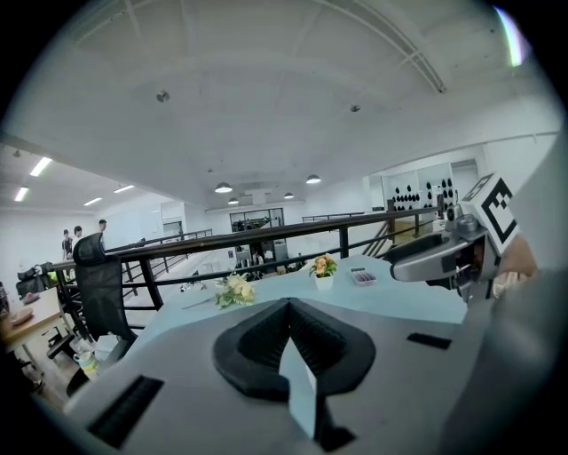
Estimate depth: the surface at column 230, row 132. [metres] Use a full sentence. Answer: The surface at column 230, row 132 lies at roughly 2.74 meters from the camera.
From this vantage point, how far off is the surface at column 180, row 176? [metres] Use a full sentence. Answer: The range from the camera to the surface at column 180, row 176 is 3.14 meters.
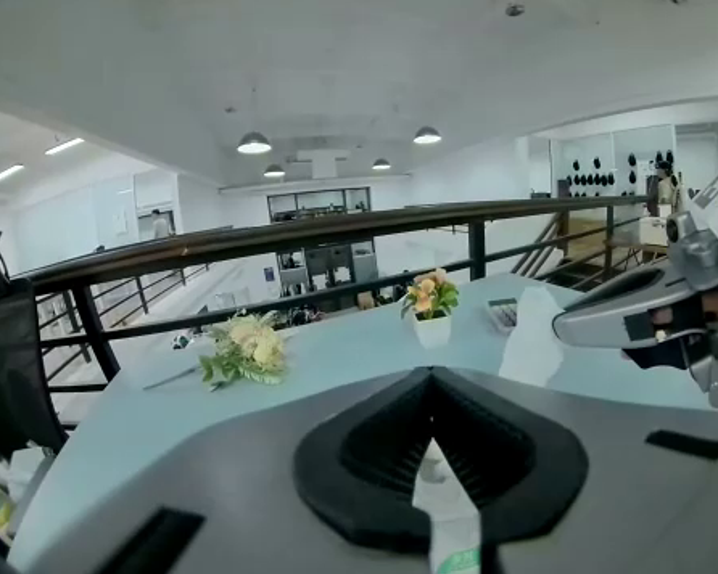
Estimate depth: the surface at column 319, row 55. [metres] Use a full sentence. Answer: The surface at column 319, row 55 lies at roughly 2.61 meters from the camera.
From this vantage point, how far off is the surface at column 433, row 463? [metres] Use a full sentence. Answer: The range from the camera to the surface at column 433, row 463 is 0.21 meters.
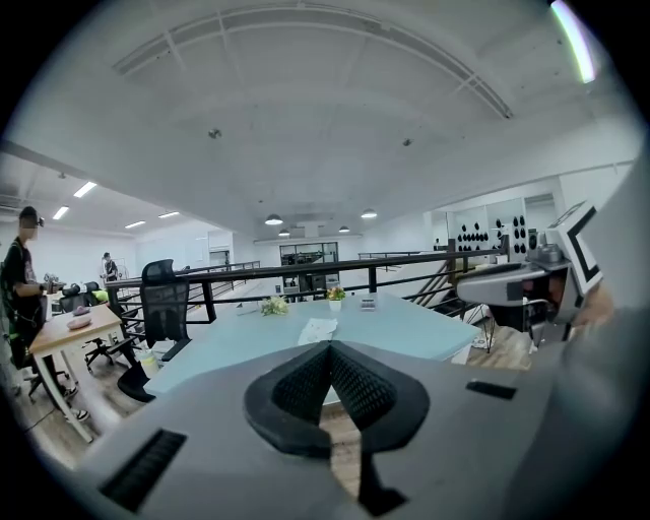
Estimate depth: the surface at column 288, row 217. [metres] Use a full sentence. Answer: The surface at column 288, row 217 lies at roughly 6.36 meters from the camera.
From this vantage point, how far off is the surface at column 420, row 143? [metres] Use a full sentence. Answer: The range from the camera to the surface at column 420, row 143 is 2.56 meters.
